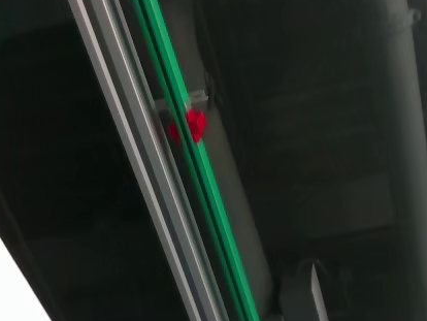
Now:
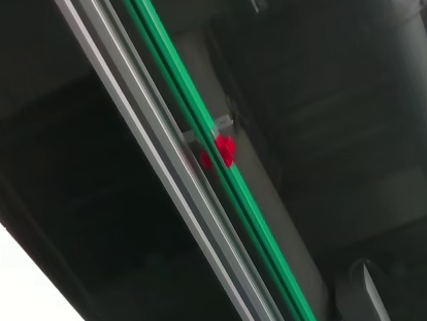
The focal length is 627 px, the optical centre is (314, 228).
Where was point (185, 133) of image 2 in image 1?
[156, 101]
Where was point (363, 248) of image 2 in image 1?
[314, 247]
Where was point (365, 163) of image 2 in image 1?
[331, 164]
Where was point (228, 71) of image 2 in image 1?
[211, 46]
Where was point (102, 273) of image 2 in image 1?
[44, 226]
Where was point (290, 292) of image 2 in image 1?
[235, 279]
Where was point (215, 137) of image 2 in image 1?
[186, 110]
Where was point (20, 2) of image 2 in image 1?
out of view
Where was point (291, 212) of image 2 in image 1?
[249, 198]
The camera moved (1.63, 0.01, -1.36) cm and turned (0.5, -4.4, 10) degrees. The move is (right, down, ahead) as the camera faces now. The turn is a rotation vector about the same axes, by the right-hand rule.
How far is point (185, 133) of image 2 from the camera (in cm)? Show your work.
Same point in image 1: (156, 101)
Lens distortion: small
Without the rotation = (156, 101) rotated by (-0.5, 4.4, -10) degrees = (188, 133)
Parallax in x = 188 - 185 = 3 px, too small to triangulate
Depth by eye ≈ 211.8 cm
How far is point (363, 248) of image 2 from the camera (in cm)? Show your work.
Same point in image 1: (314, 247)
Lens distortion: small
Without the rotation = (314, 247) rotated by (-0.5, 4.4, -10) degrees = (366, 248)
Parallax in x = 366 - 363 = 3 px, too small to triangulate
Depth by eye ≈ 300.2 cm
